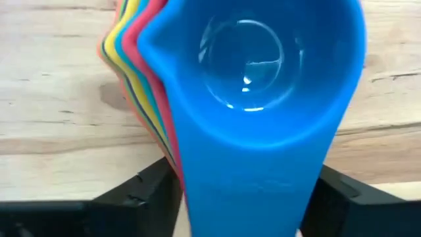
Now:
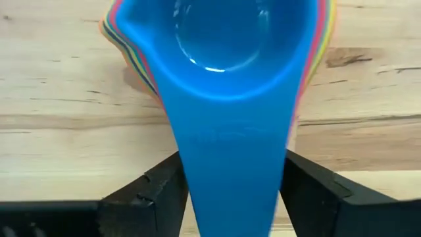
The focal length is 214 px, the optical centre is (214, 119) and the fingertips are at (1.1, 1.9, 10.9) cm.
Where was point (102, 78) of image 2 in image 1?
[78, 96]
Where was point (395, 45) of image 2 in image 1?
[388, 51]
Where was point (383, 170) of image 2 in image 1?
[385, 183]
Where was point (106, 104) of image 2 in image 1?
[81, 125]
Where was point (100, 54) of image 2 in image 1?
[76, 71]
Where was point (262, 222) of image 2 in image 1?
out of view
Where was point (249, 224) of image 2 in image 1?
out of view
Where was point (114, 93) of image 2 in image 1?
[89, 113]
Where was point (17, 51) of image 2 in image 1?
out of view
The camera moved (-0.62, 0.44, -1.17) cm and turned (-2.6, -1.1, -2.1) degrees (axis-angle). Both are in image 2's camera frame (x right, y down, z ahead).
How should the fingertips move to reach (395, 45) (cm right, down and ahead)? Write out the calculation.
In image 1: (388, 51)
Lens distortion: small
Without the rotation = (388, 51) rotated by (2.6, 1.1, 2.1) degrees = (400, 46)
Parallax in x = 400 − 395 = 5 px, too small to triangulate
Depth ≈ 13.9 cm
Right of the camera = (x − centre x) × depth ÷ focal length = (395 − 214) × 13.9 ÷ 214 = 11.8 cm
Down from the camera = (y − centre y) × depth ÷ focal length = (45 − 119) × 13.9 ÷ 214 = -4.8 cm
From the fingertips = (right, down, depth) − fingertips = (11.8, -4.8, 13.9) − (1.1, 1.9, 10.9) = (10.7, -6.7, 3.0) cm
Between the fingers? no
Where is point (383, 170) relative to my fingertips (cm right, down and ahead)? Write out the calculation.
In image 1: (385, 183)
Lens distortion: small
Without the rotation = (385, 183) rotated by (2.6, 1.1, 2.1) degrees = (387, 180)
Parallax in y = 180 − 170 = 10 px
Pixels from centre = 180 − 119 = 61 px
Depth = (focal length × move down − pixels from centre × move ahead) ÷ parallax = (214 × 0.44 − 61 × (-1.17)) ÷ 10 = (94.16 − (-71.37)) ÷ 10 = 165.53 ÷ 10 = 16.6 cm
Right of the camera ≈ 13.3 cm
Down from the camera ≈ 4.1 cm
From the fingertips = (right, down, depth) − fingertips = (13.3, 4.1, 16.6) − (1.1, 1.9, 10.9) = (12.2, 2.2, 5.7) cm
Between the fingers? no
